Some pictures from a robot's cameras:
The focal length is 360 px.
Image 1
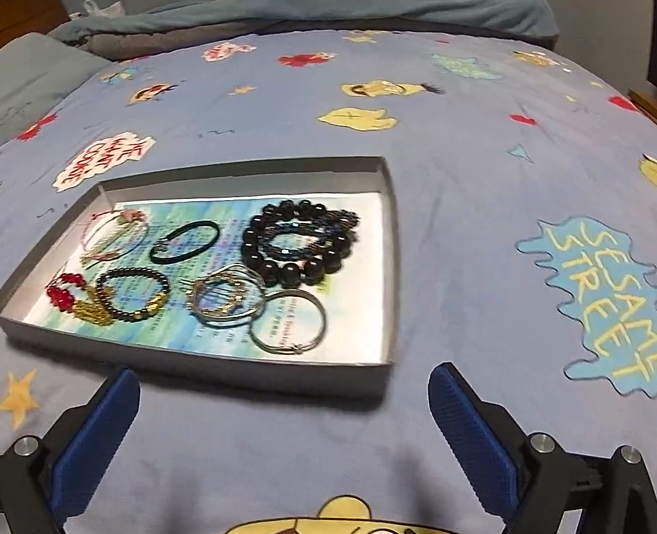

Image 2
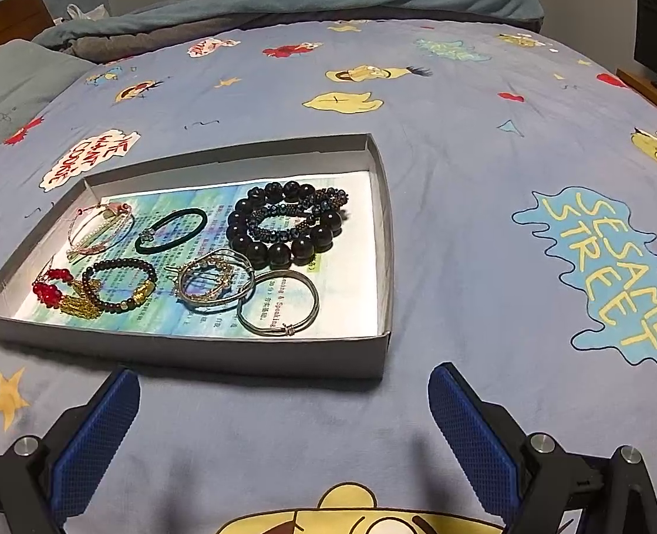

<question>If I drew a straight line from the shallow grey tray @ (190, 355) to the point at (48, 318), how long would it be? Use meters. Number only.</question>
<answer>0.151</answer>
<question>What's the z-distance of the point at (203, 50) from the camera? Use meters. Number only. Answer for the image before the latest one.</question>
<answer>0.870</answer>
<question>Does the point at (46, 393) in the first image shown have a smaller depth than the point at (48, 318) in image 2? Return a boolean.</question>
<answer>true</answer>
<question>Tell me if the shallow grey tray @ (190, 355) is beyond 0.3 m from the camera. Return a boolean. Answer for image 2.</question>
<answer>false</answer>
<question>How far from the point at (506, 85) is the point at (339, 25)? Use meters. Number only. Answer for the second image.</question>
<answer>0.605</answer>
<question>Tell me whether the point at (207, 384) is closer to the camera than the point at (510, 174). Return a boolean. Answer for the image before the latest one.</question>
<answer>true</answer>
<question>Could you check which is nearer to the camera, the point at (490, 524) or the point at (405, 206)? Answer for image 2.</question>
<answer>point at (490, 524)</answer>
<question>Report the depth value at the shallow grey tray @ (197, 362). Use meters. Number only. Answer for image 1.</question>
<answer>0.162</answer>
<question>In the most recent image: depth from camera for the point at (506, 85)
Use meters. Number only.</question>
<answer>0.443</answer>
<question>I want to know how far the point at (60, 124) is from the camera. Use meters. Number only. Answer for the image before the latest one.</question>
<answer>0.586</answer>
